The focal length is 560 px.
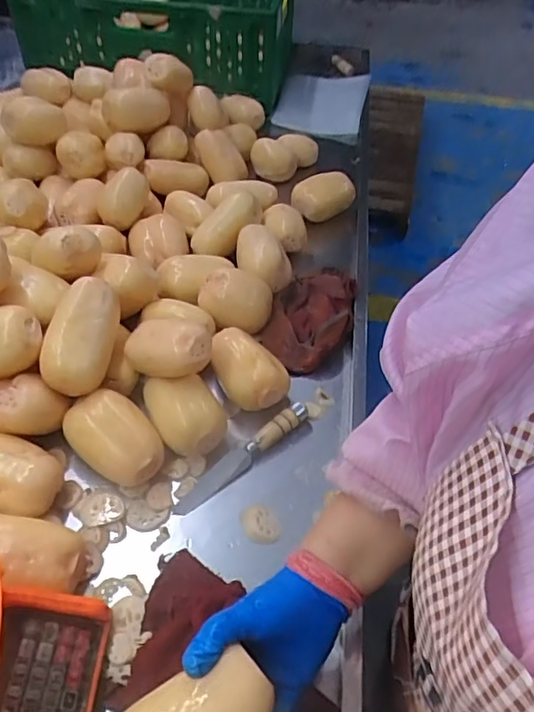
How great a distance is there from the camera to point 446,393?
310mm

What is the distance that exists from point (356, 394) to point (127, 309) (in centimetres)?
32.6

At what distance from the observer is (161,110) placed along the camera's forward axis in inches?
37.20

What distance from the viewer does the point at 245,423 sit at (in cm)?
73.2

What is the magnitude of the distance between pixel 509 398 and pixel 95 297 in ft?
1.687

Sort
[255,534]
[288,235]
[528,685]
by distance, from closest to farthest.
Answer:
1. [528,685]
2. [255,534]
3. [288,235]

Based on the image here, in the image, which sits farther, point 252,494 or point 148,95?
point 148,95

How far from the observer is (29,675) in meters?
0.474

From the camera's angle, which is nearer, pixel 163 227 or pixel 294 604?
pixel 294 604

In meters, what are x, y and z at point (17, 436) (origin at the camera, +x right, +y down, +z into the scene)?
(-0.289, 0.093, 0.644)

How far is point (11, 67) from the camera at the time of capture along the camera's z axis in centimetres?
123.2

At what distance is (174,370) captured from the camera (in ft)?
2.123

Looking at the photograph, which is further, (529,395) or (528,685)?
(529,395)

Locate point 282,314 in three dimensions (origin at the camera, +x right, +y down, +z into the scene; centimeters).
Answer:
(2.2, -6.1, 80.9)

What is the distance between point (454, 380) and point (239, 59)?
1042 mm

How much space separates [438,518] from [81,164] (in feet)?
2.647

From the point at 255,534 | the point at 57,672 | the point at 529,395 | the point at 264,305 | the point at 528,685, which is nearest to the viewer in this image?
the point at 528,685

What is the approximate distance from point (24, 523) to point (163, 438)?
6.73 inches

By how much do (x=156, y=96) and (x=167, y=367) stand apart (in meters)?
0.530

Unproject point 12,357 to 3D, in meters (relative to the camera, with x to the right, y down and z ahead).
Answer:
(-0.285, 0.002, 0.623)

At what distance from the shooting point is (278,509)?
0.636m

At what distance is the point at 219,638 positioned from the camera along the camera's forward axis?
40.3 cm

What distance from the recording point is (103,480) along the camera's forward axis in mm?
658
